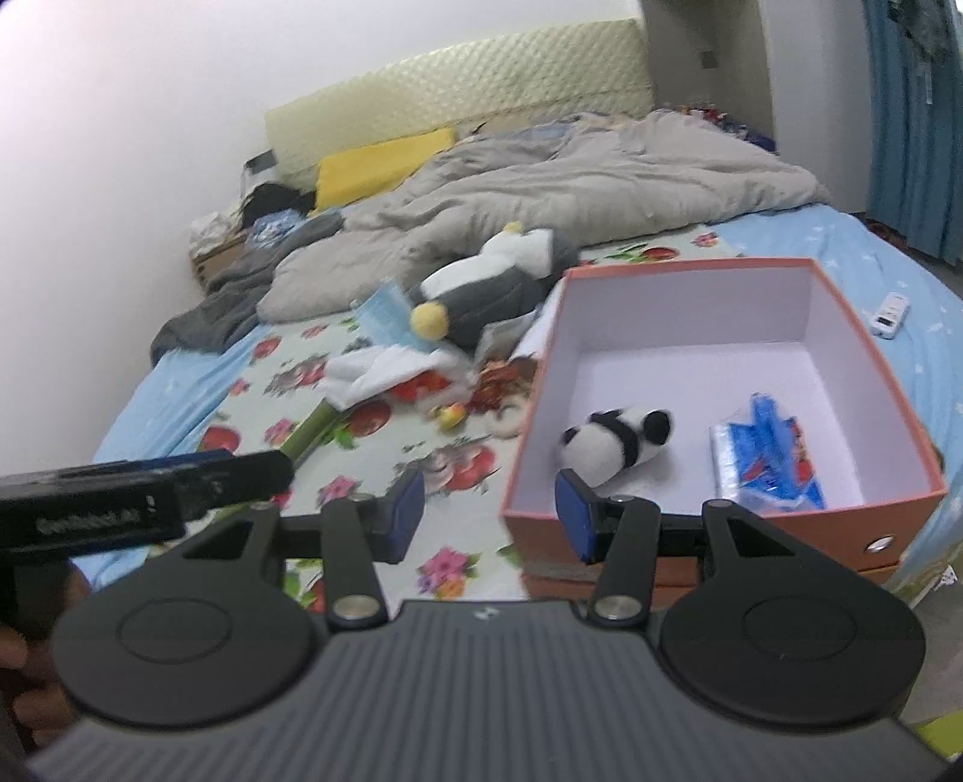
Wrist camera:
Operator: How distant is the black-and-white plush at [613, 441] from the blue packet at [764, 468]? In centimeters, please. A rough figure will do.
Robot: approx 14 centimetres
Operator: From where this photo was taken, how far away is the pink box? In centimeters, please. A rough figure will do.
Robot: About 51 centimetres.
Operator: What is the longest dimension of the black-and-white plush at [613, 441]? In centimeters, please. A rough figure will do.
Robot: I'd guess 10 centimetres.
